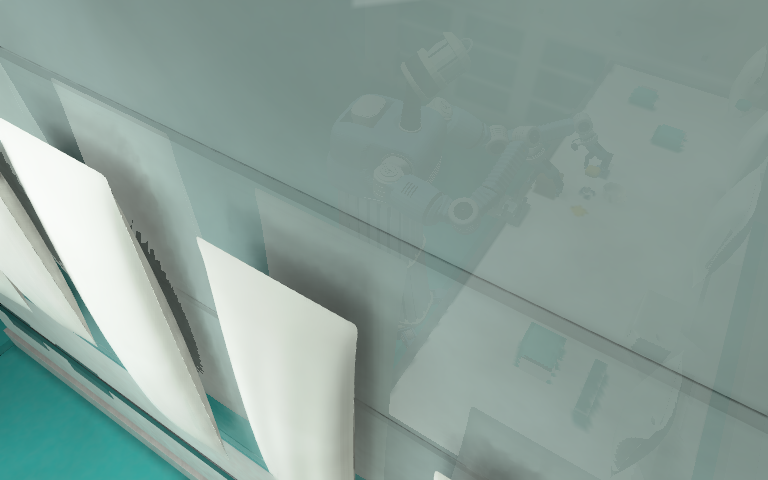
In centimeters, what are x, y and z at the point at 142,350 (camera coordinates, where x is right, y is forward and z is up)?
(-44.4, 102.0, -20.3)

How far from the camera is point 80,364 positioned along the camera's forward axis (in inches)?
82.44

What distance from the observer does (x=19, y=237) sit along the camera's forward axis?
1.11 m

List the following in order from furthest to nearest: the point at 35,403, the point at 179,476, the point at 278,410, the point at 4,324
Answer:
the point at 4,324 → the point at 35,403 → the point at 179,476 → the point at 278,410

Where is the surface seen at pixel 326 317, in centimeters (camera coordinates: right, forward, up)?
(-6.3, 61.1, -8.5)

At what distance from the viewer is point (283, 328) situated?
2.146ft

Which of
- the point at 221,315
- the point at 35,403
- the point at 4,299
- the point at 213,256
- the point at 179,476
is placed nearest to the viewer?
the point at 213,256

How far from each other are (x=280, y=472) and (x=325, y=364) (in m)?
0.46

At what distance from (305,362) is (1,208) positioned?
2.519ft

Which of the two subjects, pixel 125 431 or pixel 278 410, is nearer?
pixel 278 410

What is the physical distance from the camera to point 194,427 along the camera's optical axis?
126.0 centimetres

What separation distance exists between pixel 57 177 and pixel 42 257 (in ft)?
1.66

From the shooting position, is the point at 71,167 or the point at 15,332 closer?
the point at 71,167

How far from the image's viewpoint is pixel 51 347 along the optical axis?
2.21 meters

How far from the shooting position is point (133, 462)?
2325mm

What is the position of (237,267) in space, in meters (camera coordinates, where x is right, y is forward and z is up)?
(-0.173, 0.654, -0.032)

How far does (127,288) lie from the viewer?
87.7 cm

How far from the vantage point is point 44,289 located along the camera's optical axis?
1231 mm

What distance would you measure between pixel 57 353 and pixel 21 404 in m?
0.46

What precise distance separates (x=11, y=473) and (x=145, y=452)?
0.53 meters

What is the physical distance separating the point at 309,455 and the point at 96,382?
65.45 inches

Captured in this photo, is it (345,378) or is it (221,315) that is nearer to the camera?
(345,378)

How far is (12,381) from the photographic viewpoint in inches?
100.50
